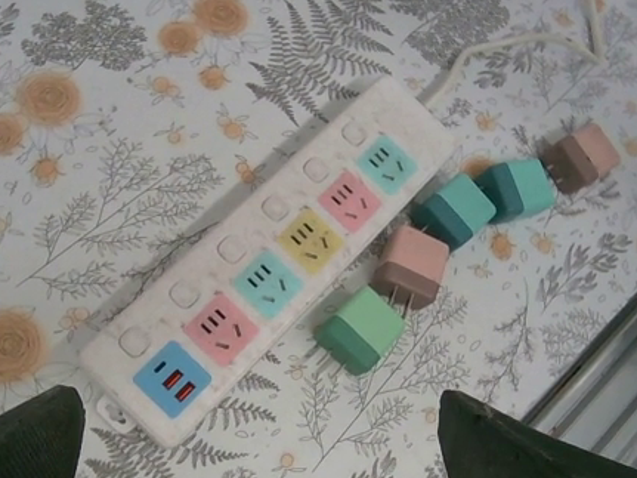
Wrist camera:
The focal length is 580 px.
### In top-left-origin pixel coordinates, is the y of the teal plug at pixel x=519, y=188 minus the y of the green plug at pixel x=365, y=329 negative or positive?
negative

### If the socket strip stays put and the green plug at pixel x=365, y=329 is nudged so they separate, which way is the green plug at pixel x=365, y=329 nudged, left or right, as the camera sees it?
right

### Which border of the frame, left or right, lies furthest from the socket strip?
right

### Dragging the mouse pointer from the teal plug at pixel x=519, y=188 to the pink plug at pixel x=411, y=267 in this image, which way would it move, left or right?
left

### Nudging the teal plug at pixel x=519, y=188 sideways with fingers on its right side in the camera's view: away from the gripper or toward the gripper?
toward the gripper

